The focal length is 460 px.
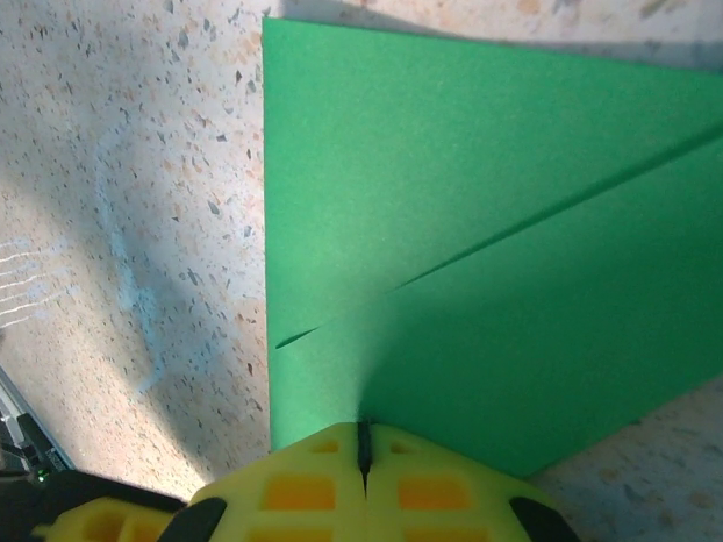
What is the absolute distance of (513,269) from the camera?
6.0 cm

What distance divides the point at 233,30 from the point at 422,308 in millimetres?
61

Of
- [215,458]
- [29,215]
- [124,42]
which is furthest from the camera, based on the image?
[29,215]

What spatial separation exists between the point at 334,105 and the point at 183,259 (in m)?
0.074

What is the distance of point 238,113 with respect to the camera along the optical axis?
0.089 m

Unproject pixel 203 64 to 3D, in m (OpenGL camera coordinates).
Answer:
(-0.032, 0.041, -0.091)

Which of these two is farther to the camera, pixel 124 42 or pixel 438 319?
pixel 124 42

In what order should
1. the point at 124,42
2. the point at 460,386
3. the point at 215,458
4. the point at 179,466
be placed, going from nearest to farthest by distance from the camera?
the point at 460,386 < the point at 124,42 < the point at 215,458 < the point at 179,466

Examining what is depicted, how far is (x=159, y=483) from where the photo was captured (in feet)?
0.706

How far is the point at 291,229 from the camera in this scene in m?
0.086

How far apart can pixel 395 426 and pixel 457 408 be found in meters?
0.016

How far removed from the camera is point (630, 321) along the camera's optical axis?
0.053 meters

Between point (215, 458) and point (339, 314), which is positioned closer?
point (339, 314)

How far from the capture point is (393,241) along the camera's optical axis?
0.071 m

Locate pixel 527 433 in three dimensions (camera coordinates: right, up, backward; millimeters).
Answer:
(24, -24, -67)

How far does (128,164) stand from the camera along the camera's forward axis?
0.419 feet

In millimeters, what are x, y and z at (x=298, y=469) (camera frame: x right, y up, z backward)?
(-10, -31, -71)

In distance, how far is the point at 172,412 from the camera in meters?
0.170

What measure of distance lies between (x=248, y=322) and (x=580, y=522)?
0.261 ft

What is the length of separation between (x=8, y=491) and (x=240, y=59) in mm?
125

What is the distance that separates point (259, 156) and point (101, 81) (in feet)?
0.222

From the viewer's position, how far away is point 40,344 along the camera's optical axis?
303mm

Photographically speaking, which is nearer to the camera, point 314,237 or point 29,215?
point 314,237
